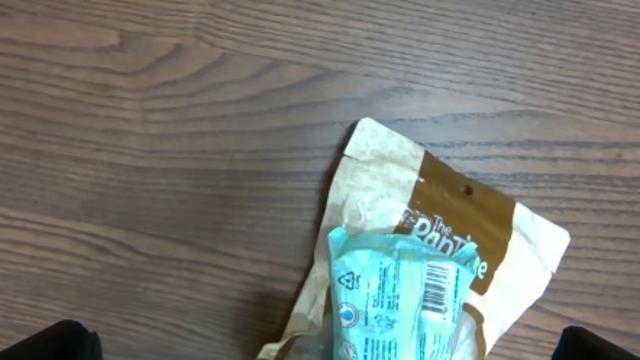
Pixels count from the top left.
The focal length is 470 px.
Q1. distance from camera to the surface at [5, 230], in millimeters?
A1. 297 millimeters

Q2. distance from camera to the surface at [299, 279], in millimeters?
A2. 297 millimeters

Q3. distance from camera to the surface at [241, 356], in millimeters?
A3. 297 millimeters

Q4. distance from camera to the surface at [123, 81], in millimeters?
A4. 297 millimeters

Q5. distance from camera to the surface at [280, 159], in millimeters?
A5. 297 millimeters

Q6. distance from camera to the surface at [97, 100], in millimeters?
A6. 297 millimeters

